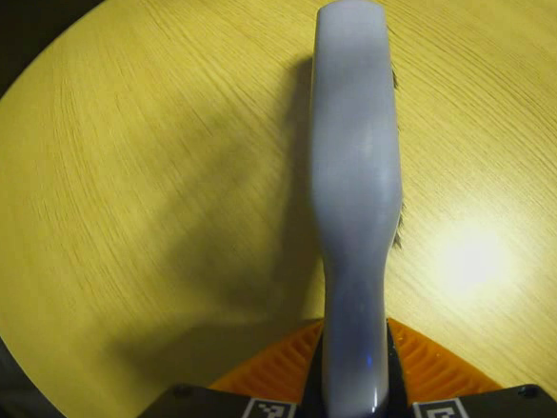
I'm trying to tell which is farther from the camera, pixel [214, 196] or pixel [226, 29]. -> Pixel [226, 29]
With pixel [322, 359] as zero, what's the depth of pixel [211, 178] in cm? -> Approximately 7.6 centimetres
Say the depth of pixel [194, 324]. Answer in cm. -> Approximately 16.3 centimetres
Give me the depth of pixel [235, 95]. Answer in cm. -> Approximately 18.6 centimetres
